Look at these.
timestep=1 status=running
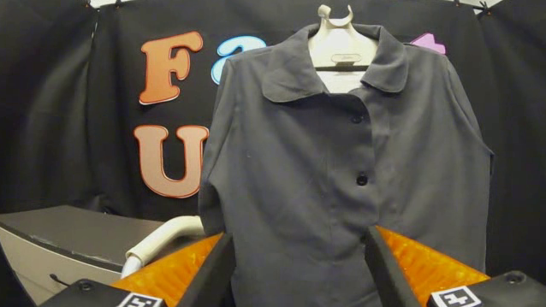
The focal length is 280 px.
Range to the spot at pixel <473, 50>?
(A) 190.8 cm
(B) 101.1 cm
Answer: B
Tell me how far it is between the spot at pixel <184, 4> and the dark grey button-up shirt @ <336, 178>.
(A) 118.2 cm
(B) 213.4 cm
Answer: A
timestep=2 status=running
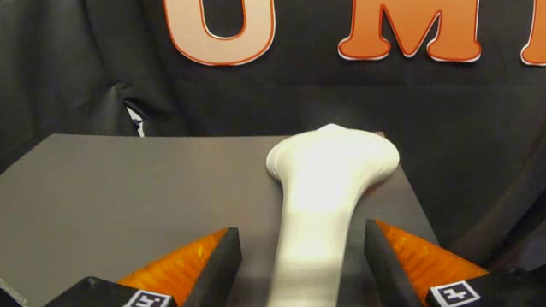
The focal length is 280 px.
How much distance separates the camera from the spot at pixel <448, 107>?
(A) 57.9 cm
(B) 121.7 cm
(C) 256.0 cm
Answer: A
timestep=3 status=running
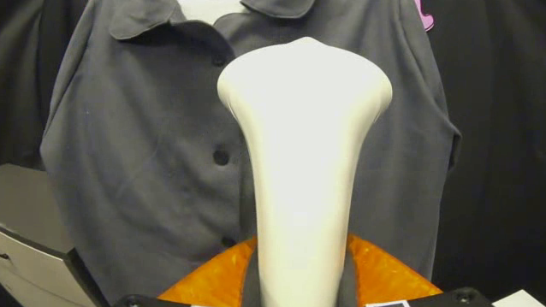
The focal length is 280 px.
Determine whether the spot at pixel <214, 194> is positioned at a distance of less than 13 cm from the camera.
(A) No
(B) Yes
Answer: A
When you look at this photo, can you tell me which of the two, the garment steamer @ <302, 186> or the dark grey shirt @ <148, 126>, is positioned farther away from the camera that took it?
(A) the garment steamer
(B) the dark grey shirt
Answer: B
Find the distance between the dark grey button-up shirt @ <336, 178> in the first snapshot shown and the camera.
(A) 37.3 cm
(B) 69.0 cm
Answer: A
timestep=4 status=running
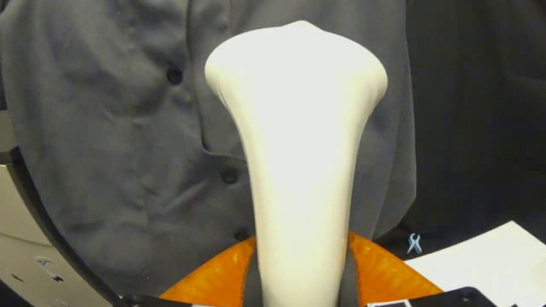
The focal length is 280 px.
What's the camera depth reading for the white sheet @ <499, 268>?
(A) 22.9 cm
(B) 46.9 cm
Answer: B
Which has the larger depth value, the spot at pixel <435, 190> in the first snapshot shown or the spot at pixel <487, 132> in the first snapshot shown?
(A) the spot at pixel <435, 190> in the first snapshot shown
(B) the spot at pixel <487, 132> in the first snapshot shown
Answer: B
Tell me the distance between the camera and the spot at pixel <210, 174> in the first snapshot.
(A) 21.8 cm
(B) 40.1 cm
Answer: B
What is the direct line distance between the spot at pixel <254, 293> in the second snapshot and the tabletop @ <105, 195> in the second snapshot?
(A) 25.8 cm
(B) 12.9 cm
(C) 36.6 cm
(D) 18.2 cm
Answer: D
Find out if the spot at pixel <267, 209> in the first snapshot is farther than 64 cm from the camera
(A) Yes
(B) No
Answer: B
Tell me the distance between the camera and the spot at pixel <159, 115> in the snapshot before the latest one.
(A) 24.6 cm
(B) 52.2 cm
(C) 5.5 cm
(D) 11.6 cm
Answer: A
